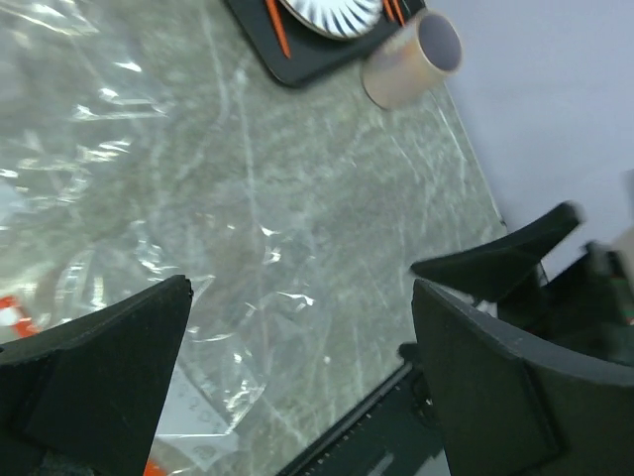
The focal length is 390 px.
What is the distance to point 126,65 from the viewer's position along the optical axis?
406 mm

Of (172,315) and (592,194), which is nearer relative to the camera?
(172,315)

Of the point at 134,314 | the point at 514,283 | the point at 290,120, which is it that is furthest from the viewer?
the point at 290,120

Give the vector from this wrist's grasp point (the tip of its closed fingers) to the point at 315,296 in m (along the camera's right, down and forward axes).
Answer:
(0.006, 0.052, 0.337)

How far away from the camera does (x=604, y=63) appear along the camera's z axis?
0.532m

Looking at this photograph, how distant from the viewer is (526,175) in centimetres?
68.2

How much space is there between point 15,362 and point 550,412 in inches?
3.53

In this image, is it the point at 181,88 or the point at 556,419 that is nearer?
the point at 556,419

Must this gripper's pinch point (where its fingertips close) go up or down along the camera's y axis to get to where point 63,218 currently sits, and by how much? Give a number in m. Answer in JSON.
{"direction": "up", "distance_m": 0.038}

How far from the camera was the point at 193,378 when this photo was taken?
401 mm

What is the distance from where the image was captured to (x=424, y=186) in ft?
1.999

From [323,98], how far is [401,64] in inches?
4.36

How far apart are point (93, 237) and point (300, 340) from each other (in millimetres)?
251

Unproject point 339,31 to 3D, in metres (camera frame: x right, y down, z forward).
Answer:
(0.034, -0.297, 0.547)

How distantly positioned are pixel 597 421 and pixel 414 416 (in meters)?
0.538

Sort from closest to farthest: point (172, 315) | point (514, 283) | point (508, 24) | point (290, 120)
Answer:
1. point (172, 315)
2. point (514, 283)
3. point (290, 120)
4. point (508, 24)

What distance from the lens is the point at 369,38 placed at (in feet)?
1.923

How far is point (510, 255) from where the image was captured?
0.902 ft

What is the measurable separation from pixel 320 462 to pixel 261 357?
5.90 inches

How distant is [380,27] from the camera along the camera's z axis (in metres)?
0.603

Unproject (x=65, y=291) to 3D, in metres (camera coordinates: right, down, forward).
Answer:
(-0.231, 0.047, 0.355)

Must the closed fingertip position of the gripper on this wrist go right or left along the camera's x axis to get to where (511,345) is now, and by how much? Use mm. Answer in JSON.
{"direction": "right", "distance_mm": 48}

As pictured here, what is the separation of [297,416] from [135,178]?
0.322 meters

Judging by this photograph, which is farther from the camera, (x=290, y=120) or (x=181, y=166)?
(x=290, y=120)

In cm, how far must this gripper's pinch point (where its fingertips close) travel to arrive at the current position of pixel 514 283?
21.1

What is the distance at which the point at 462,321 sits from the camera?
0.099 m

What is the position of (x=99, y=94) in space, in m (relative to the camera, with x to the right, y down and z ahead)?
(-0.220, -0.148, 0.390)
